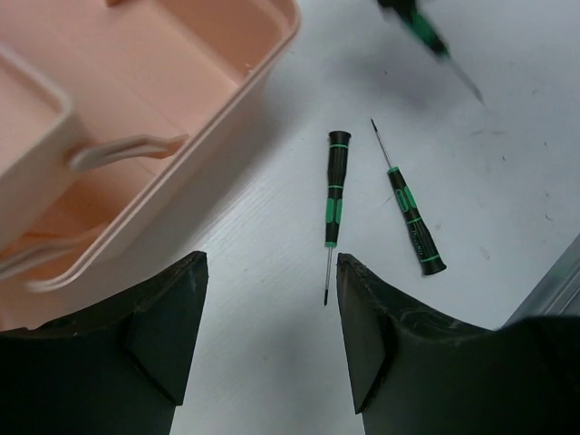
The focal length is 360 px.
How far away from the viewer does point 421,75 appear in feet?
1.118

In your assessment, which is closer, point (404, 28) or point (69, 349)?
point (69, 349)

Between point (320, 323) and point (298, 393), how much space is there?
0.059 metres

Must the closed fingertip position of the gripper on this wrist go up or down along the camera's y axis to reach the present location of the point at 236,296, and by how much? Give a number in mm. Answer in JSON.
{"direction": "down", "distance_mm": 45}

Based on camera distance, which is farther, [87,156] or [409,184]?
[409,184]

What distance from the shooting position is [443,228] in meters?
0.324

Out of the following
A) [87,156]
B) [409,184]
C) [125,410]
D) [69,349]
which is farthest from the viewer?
[409,184]

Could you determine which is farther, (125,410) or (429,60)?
(429,60)

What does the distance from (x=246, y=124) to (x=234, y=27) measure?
7.6 centimetres

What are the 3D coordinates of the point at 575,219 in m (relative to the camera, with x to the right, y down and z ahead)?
(0.289, -0.001, 0.347)

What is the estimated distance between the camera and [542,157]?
350mm

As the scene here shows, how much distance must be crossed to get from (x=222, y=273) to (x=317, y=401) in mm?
130

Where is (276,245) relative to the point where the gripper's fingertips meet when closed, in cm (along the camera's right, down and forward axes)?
(0.0, 0.4, 15.0)

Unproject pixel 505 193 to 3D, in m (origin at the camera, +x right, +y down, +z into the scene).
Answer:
(0.213, -0.026, 0.339)

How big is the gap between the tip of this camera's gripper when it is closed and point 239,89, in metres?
0.106

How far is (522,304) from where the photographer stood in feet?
1.074

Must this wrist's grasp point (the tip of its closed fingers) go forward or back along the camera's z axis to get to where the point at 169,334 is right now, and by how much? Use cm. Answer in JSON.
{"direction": "back", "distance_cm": 4.8}

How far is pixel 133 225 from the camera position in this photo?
0.692ft

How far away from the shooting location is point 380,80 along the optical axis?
1.094 feet

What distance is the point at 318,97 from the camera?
0.322 m

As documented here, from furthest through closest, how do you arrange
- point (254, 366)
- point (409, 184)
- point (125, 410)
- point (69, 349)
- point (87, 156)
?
point (409, 184) → point (254, 366) → point (87, 156) → point (125, 410) → point (69, 349)

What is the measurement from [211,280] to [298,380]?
10.8 centimetres

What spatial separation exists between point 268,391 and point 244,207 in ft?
0.493

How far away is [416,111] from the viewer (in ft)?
1.099

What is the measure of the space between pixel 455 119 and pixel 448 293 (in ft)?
0.543

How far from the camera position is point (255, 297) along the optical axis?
0.291 m

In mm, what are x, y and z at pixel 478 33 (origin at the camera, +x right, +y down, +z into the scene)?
(199, -190, 357)
